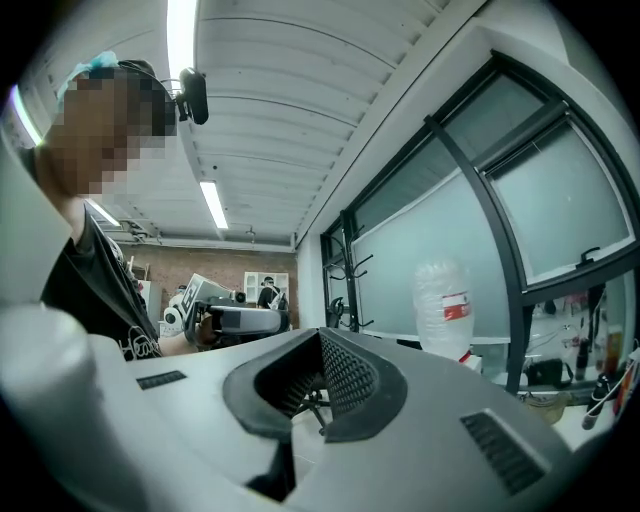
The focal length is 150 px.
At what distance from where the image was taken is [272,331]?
151 millimetres

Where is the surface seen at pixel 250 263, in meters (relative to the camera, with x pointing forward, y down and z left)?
(3.421, 0.234, 1.581)

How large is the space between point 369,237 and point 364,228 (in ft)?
0.806

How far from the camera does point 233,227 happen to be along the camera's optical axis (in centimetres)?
303.2

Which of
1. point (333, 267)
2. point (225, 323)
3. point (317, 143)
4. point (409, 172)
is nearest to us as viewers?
point (225, 323)

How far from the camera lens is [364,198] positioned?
2.085 meters

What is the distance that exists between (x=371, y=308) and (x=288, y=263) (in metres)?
2.507

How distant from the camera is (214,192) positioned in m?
1.601

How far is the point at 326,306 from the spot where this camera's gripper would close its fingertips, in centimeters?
281.2

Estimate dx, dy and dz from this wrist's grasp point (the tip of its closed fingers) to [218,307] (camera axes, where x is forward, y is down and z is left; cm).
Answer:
(5.7, 1.5, 11.6)

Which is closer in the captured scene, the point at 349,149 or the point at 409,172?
the point at 409,172

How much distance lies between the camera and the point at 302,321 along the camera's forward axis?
3.079 metres

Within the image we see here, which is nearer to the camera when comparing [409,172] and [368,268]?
[409,172]

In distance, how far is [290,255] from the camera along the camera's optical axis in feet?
12.723

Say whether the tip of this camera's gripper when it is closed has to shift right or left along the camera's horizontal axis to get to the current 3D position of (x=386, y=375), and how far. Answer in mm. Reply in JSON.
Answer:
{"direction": "right", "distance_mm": 36}

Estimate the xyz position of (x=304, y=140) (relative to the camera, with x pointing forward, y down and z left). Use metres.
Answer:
(1.542, -1.348, 0.145)

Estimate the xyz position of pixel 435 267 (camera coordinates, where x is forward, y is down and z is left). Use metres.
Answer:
(0.536, 0.058, -0.499)

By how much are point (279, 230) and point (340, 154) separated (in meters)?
2.202

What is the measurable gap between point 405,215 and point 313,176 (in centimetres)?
142.3

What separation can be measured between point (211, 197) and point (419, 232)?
242.2cm

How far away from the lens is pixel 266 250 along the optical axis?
3.635m

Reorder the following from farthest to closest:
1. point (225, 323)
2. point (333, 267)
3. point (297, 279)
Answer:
point (297, 279), point (333, 267), point (225, 323)

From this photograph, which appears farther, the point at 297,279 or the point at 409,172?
the point at 297,279

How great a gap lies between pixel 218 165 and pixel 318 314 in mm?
2856

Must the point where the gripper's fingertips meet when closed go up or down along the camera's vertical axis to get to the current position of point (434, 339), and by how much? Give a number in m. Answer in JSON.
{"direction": "down", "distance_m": 0.308}

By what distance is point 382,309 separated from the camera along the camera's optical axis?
157.8 centimetres

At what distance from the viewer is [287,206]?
8.861ft
